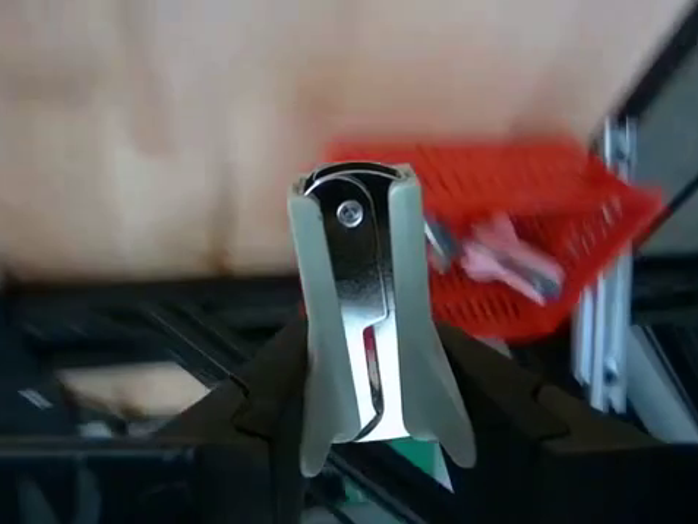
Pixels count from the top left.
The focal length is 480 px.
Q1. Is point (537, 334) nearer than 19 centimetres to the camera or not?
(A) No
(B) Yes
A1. A

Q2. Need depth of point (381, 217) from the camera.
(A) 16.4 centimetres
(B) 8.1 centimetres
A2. B

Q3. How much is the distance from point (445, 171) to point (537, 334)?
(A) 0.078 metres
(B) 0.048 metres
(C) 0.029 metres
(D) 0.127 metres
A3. D

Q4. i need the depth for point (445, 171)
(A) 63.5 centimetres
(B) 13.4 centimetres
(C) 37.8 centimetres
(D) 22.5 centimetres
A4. D

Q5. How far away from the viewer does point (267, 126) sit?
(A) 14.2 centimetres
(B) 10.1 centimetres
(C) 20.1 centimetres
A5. C

